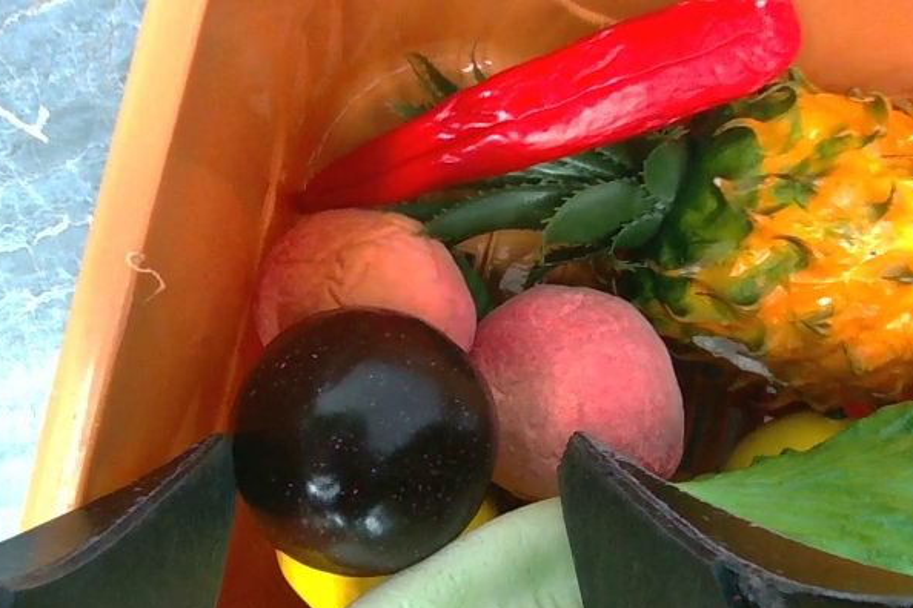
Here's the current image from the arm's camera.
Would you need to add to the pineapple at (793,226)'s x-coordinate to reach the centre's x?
no
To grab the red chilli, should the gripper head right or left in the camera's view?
right
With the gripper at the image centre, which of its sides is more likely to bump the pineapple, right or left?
right
